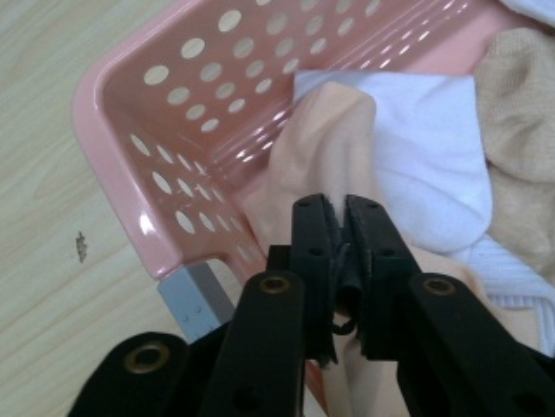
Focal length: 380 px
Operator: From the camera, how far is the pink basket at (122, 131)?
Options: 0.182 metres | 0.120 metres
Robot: 0.120 metres
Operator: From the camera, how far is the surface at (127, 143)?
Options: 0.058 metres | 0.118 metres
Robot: 0.118 metres
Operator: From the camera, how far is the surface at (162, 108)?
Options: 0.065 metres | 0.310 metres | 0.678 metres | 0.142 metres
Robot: 0.142 metres
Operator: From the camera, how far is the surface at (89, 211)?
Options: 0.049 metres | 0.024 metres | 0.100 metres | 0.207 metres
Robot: 0.207 metres
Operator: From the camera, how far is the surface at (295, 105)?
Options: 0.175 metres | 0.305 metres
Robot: 0.175 metres
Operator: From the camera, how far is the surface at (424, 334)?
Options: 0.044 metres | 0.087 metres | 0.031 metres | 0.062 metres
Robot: 0.062 metres
